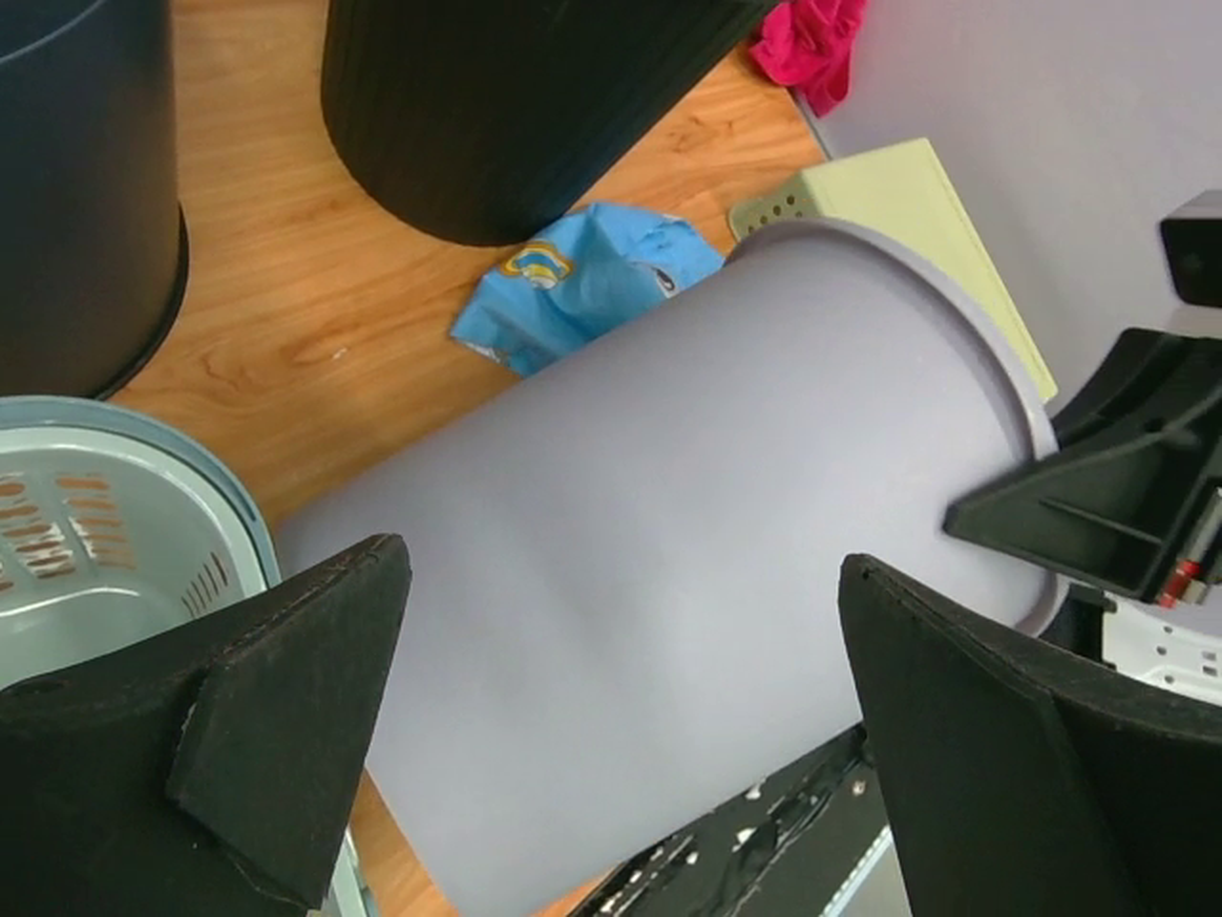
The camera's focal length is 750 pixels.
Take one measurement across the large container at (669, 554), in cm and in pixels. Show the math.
True span ≈ 18.3 cm
Opposite edges: (575, 354), (801, 756)
Apparent span = √((801 - 575)² + (756 - 354)²) = 461 px
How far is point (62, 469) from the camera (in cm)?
23.0
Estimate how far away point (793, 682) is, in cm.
26.3
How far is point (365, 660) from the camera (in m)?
0.127
